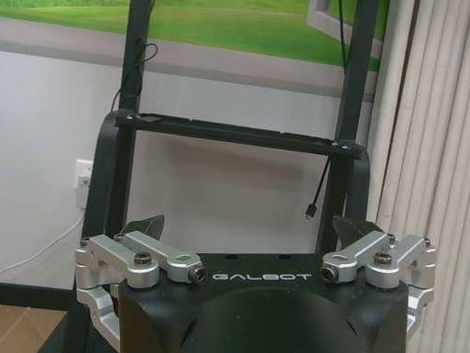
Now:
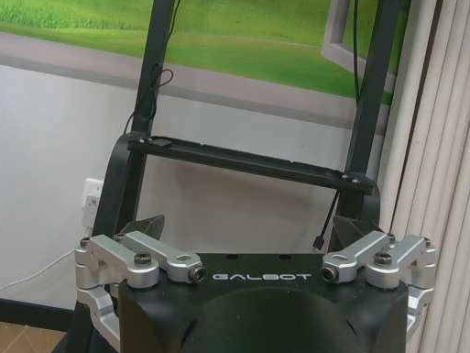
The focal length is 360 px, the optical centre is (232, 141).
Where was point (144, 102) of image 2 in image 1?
[130, 78]
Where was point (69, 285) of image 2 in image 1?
[67, 266]
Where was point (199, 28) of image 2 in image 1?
[182, 1]
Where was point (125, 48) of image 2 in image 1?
[107, 25]
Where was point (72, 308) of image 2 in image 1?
[71, 288]
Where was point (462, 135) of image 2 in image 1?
[449, 97]
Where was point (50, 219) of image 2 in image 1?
[43, 202]
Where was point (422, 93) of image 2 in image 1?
[409, 57]
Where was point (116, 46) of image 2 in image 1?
[98, 23]
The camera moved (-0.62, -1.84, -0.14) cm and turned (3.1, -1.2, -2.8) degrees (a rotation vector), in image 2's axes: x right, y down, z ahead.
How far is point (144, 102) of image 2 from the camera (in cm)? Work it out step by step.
In image 1: (130, 78)
Lens distortion: small
Without the rotation = (130, 78) rotated by (-3.1, 1.2, 2.8) degrees = (142, 94)
Disparity in y = 94 - 102 = -8 px, too small to triangulate
Depth by eye ≈ 82.3 cm
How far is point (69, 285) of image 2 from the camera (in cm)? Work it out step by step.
In image 1: (67, 266)
Lens distortion: small
Without the rotation = (67, 266) rotated by (-3.1, 1.2, 2.8) degrees = (66, 279)
Disparity in y = 279 - 285 = -6 px, too small to triangulate
Depth by eye ≈ 97.3 cm
